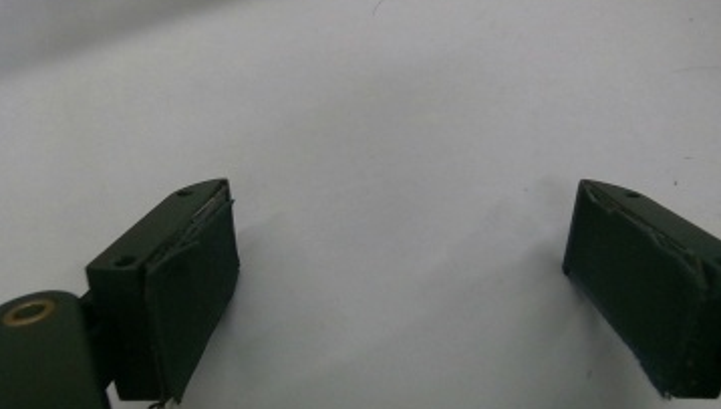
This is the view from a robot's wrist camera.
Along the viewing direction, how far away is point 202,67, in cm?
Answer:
Approximately 13.5 centimetres.
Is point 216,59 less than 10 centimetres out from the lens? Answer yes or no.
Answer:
no
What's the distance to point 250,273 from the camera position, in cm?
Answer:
10.6 centimetres, roughly.
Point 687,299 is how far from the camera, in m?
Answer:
Point 687,299 sits about 0.065 metres away.
